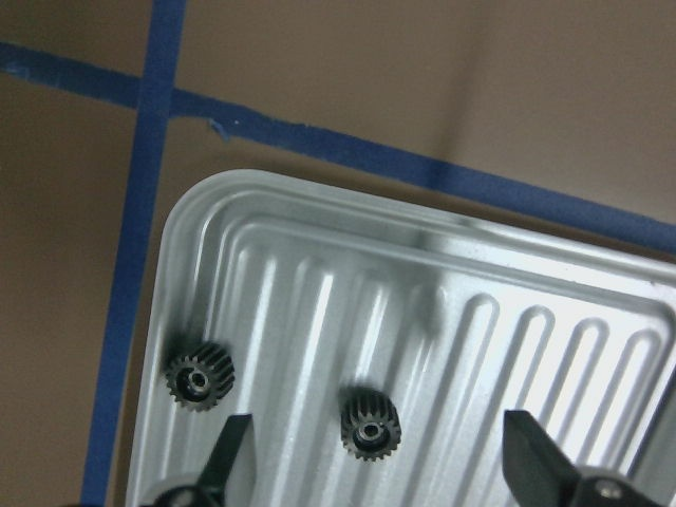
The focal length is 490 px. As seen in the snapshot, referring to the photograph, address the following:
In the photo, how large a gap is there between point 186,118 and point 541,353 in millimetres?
146

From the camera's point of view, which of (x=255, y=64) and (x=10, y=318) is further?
(x=10, y=318)

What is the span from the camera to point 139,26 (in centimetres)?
15.1

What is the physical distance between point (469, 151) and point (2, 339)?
0.585 ft

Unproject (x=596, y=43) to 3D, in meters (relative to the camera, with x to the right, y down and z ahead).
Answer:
(0.079, -0.065, 0.151)

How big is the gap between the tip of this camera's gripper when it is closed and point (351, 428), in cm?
1.5

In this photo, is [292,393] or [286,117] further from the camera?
[292,393]

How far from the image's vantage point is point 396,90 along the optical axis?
0.155 metres

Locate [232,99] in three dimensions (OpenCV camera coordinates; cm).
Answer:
(-3.4, -4.9, 15.6)

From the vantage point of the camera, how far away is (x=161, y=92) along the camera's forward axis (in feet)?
0.511

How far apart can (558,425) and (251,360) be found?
0.117 metres

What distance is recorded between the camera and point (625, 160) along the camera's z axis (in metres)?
0.160

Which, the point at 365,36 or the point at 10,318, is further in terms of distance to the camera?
the point at 10,318

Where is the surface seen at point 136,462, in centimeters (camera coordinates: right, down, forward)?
(-7.3, 7.5, 17.6)

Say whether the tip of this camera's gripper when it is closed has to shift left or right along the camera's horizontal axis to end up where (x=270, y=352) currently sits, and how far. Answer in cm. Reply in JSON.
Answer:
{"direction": "left", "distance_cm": 3.7}

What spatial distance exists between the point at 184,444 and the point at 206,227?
8.6cm

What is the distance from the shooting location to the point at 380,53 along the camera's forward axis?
0.152 meters

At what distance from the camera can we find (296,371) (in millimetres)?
178

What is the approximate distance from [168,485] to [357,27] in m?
0.177

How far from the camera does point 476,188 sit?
16.3 centimetres

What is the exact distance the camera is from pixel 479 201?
164 mm

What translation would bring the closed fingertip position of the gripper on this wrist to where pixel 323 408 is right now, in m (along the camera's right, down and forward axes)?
(-0.018, 0.000, 0.022)

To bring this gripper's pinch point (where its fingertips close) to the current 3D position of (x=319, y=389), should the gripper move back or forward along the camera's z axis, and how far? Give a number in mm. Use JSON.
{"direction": "forward", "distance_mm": 20}

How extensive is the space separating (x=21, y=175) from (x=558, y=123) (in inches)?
6.95

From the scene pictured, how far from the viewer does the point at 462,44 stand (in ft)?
0.497
